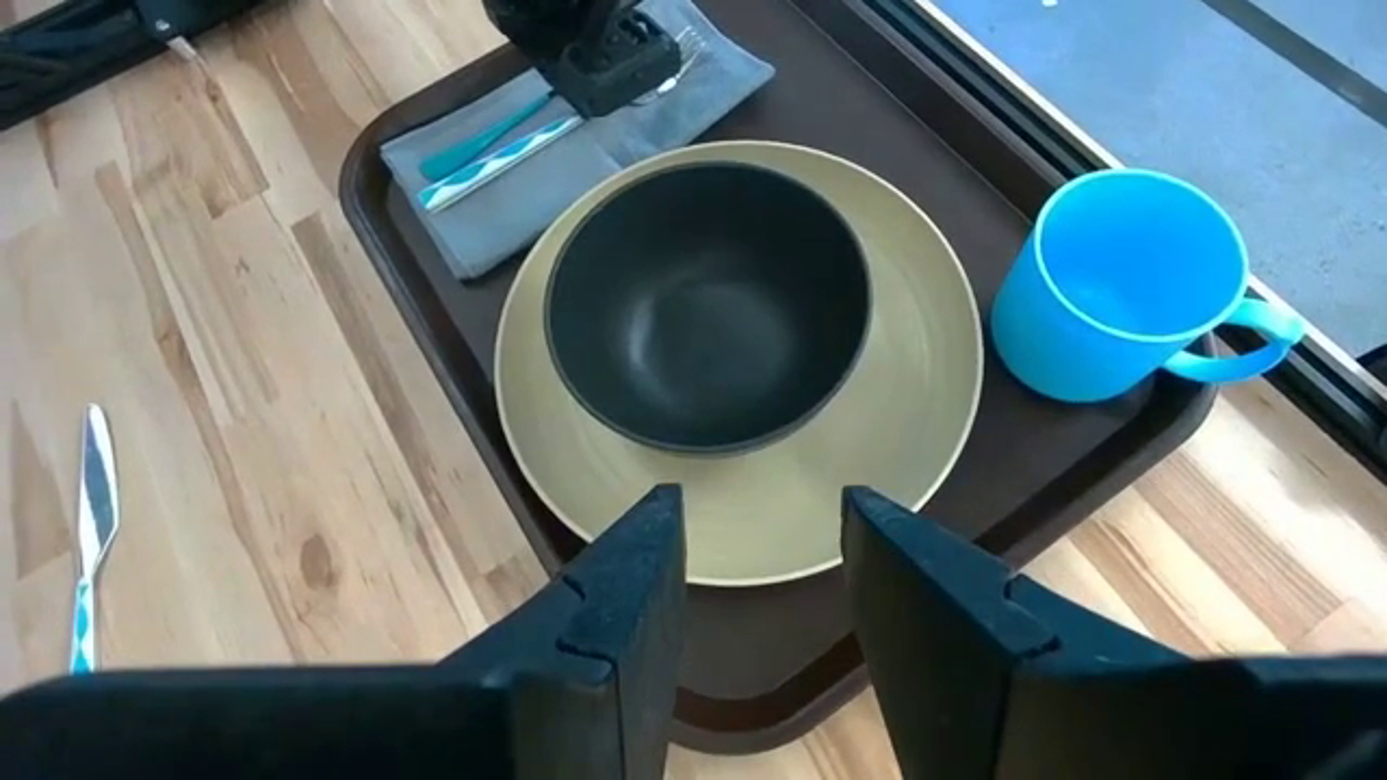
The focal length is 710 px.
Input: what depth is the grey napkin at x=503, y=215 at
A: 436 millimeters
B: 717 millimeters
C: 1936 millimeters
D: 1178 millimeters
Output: A: 436 millimeters
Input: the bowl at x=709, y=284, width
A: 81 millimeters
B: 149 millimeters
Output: B: 149 millimeters
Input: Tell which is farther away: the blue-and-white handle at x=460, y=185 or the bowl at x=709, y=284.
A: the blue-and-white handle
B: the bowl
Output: A: the blue-and-white handle
